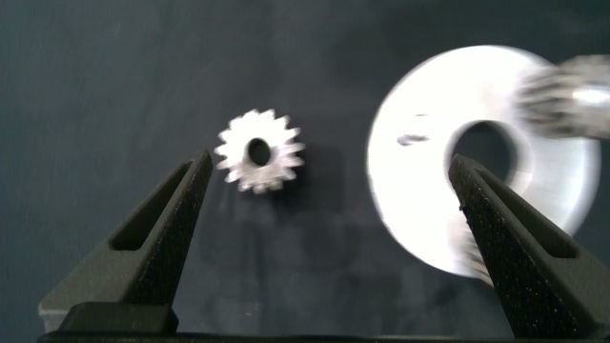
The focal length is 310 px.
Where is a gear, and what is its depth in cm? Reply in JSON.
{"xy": [249, 162], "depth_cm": 16.2}
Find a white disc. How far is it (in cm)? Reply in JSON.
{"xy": [454, 93], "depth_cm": 17.9}
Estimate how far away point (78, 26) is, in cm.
17.3
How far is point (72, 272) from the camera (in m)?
0.068
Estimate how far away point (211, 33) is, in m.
0.178
